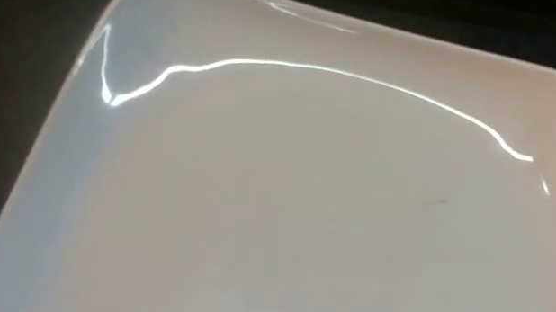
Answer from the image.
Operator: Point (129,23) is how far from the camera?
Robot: 0.376 m or so.
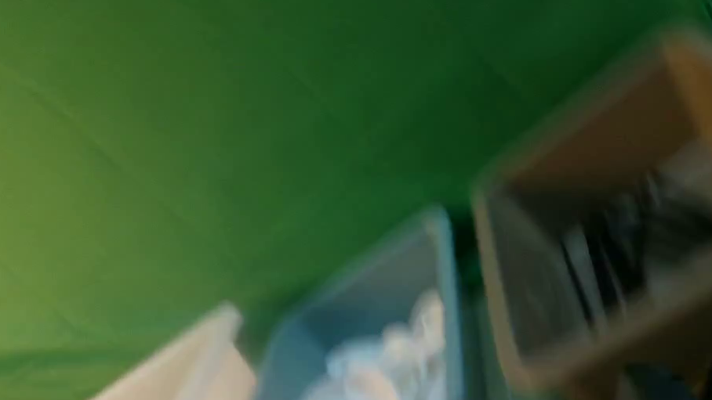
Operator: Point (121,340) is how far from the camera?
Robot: 0.787 m or so.
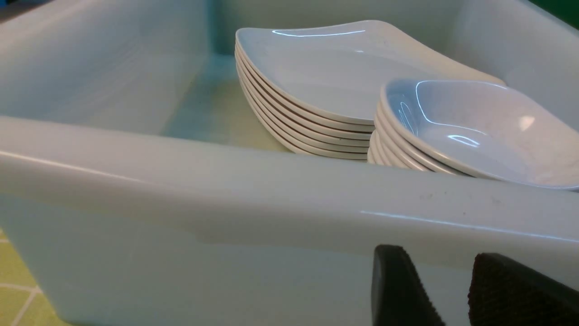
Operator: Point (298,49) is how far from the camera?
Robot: 0.482 m or so.
